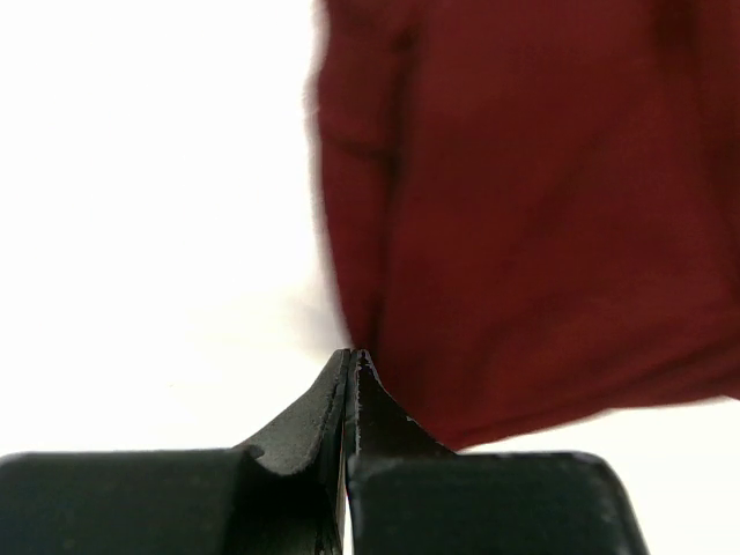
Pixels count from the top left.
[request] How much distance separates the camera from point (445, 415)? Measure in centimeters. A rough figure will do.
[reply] About 16 cm from the camera.
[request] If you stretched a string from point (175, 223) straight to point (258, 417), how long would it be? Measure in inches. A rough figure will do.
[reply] About 3 in.
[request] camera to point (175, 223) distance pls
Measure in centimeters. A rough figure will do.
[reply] Estimated at 14 cm.
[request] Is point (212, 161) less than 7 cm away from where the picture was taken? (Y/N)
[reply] N
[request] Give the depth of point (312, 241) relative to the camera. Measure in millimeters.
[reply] 145 mm, roughly.
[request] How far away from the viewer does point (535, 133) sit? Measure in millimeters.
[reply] Looks like 123 mm.
